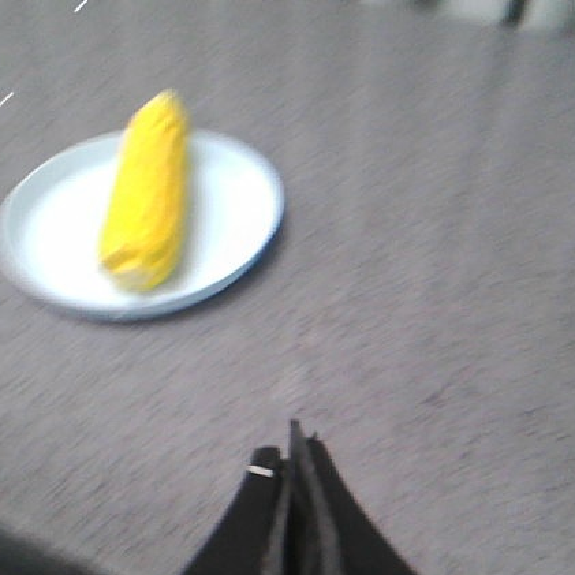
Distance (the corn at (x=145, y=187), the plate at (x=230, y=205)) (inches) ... 3.0
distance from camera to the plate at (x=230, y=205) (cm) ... 48.3
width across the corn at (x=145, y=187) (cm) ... 4.7
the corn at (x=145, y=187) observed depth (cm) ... 42.4
